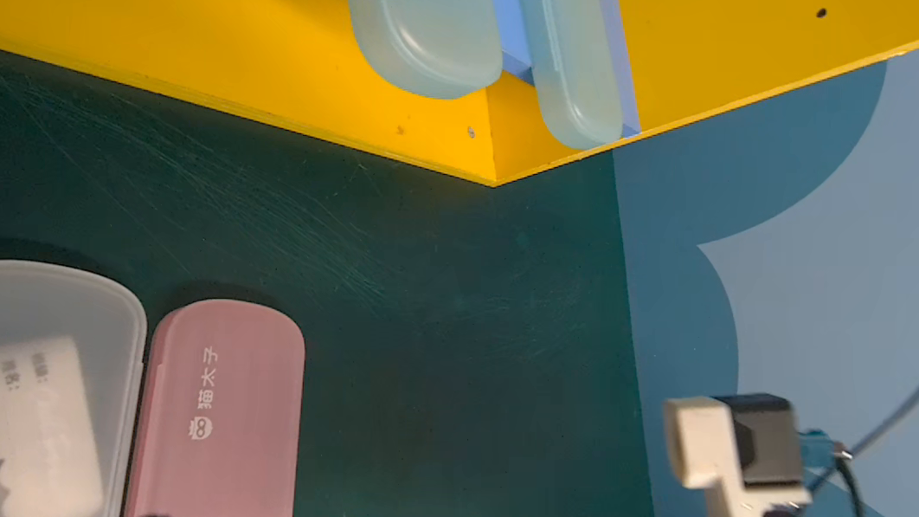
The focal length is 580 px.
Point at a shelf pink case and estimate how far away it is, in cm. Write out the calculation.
Pixel: (224, 362)
Endpoints: (132, 479), (293, 488)
Span in pixels = sqrt((293 - 132)**2 + (488 - 479)**2) = 161 px
True span ~ 7.5 cm
Depth = focal length * true span / span in pixels = 580 * 7.5 / 161 = 27.0 cm
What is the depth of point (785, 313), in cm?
65.9
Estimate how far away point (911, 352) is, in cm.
58.2
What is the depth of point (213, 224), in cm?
30.6
